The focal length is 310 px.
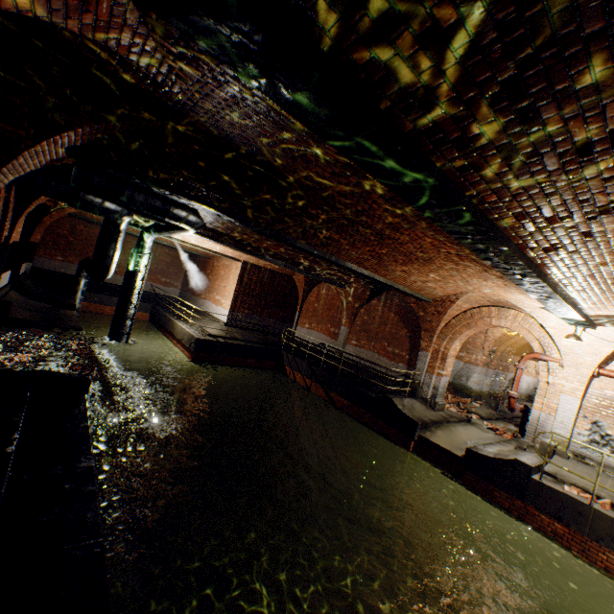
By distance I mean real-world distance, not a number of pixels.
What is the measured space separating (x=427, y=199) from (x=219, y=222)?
323 inches

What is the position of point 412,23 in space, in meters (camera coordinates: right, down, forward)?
(0.61, -1.64, 1.78)

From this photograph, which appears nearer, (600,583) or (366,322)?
(600,583)

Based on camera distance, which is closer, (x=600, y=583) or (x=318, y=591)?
(x=600, y=583)

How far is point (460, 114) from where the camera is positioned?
235cm

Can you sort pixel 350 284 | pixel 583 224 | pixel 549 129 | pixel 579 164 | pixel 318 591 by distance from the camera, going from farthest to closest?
1. pixel 350 284
2. pixel 318 591
3. pixel 583 224
4. pixel 579 164
5. pixel 549 129

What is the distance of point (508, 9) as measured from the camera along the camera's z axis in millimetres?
1651

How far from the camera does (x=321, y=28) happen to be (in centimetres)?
186

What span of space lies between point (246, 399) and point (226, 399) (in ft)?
3.78

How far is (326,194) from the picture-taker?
17.4 ft

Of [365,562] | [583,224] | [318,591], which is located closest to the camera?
[583,224]

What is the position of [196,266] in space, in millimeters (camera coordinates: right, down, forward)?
(-8629, -3175, 23906)

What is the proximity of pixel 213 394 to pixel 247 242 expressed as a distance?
8376 millimetres

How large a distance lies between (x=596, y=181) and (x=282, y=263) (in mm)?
11601

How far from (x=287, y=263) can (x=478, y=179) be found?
36.5 ft

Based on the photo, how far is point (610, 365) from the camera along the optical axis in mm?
9102

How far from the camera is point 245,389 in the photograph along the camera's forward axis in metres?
16.8

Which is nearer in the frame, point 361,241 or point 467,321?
point 361,241

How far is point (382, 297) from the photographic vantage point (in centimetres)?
1594

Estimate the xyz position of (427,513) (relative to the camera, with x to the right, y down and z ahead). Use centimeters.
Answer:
(399, 686, 1018)

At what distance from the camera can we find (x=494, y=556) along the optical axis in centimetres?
845

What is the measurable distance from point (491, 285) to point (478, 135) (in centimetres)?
712

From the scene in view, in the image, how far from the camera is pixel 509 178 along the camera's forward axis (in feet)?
9.86
